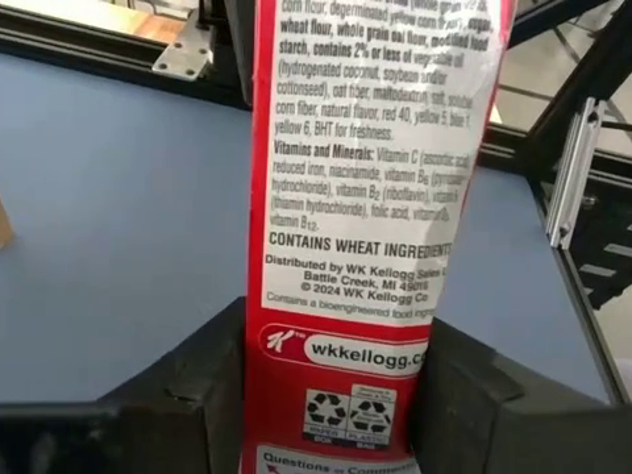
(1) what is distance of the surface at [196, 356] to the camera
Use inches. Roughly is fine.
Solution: About 3 in.
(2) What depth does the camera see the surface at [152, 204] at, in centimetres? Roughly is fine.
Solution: About 36 cm.
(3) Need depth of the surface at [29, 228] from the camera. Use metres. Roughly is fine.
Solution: About 0.31 m.
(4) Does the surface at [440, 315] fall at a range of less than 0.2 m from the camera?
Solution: No.
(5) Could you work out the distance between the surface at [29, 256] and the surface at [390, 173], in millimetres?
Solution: About 323 mm.
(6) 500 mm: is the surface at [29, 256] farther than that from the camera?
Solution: No.
